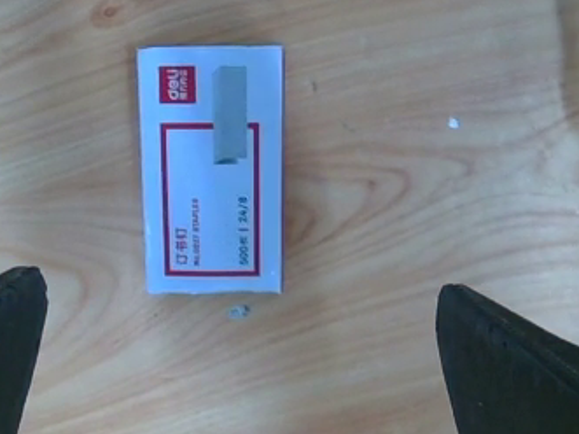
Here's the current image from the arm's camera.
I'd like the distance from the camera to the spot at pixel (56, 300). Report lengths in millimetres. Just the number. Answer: 205
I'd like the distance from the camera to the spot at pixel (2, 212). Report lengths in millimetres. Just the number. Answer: 198
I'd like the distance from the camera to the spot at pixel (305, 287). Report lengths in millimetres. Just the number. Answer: 208
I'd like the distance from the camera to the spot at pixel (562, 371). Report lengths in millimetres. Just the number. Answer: 96
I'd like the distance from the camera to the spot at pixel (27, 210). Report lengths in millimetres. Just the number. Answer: 198
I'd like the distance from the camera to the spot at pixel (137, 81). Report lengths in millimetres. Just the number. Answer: 191
